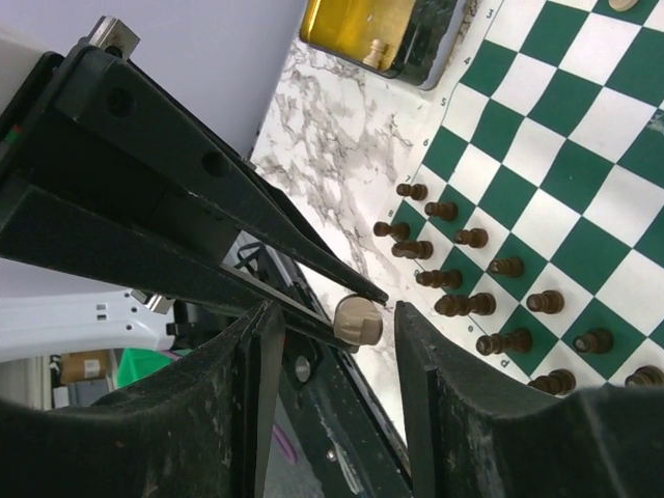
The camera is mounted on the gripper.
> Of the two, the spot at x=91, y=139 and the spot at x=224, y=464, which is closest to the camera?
The spot at x=224, y=464.
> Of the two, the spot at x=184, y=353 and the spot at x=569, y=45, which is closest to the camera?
The spot at x=569, y=45.
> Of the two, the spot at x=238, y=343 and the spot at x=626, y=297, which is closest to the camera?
The spot at x=238, y=343.
